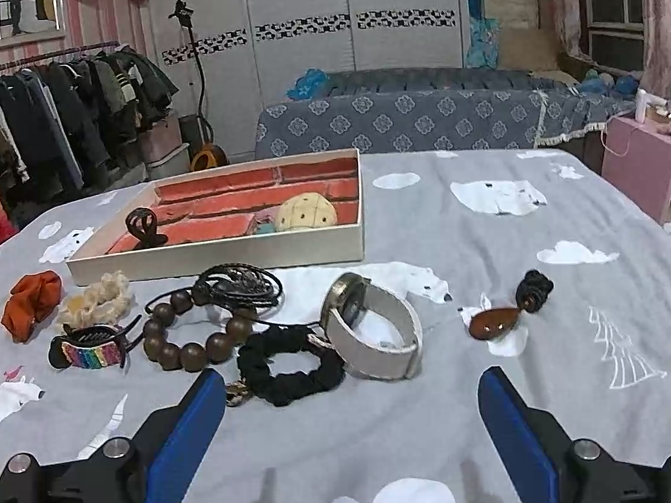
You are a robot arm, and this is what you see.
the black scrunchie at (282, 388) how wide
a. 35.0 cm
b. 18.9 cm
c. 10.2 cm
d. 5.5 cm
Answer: d.
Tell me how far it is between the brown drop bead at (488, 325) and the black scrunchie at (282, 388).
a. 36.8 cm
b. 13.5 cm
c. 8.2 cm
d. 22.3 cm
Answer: b.
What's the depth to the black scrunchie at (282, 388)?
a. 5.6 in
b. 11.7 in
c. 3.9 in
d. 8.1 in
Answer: d.
